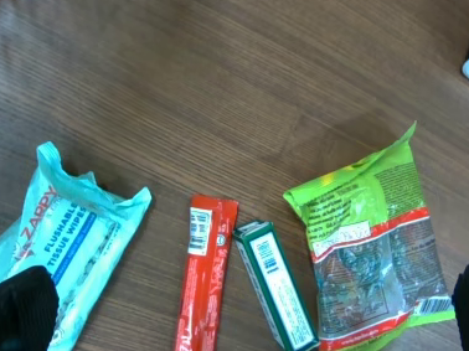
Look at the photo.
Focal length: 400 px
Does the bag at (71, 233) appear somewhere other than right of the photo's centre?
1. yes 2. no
1

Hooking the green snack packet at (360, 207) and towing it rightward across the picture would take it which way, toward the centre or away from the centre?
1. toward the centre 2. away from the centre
2

